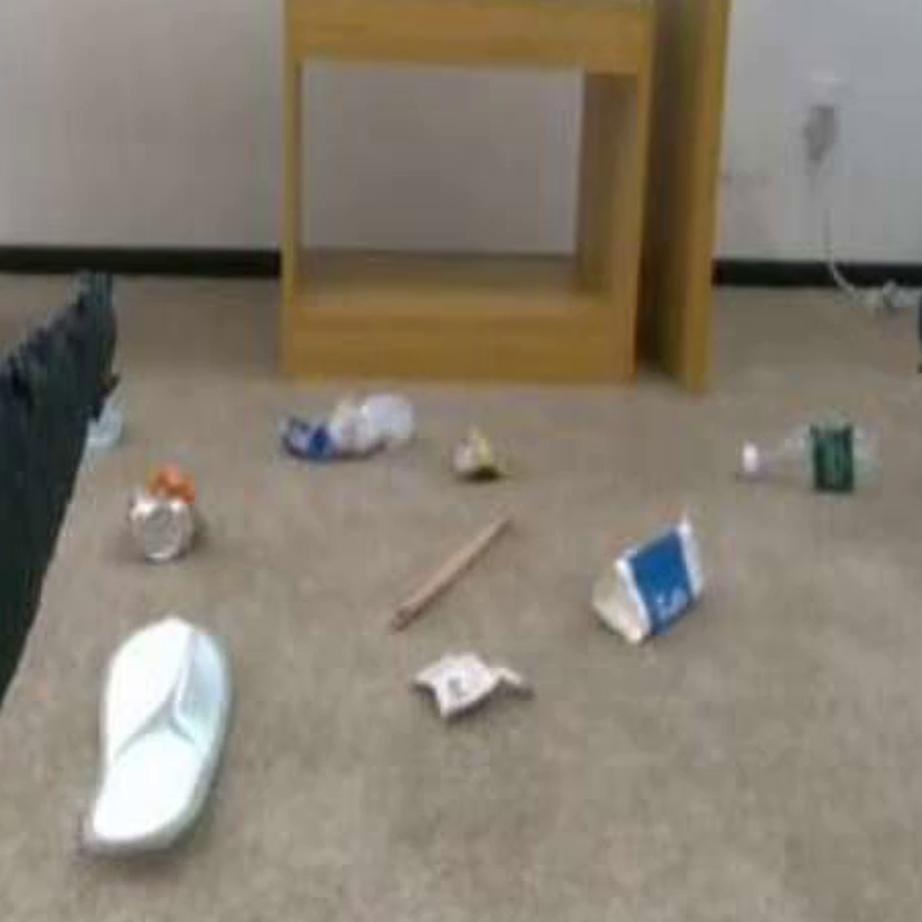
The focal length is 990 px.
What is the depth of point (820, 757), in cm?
85.0
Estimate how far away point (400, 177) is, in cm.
214.5
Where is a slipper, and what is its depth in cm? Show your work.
Pixel: (164, 716)
Endpoints: (104, 730), (219, 747)
Apparent size = √((219 − 104)² + (747 − 730)²) = 116 px
True size ≈ 9.4 cm
Depth = focal length × true size ÷ apparent size = 990 × 9.4 ÷ 116 = 80.2 cm
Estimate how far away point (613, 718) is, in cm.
88.0
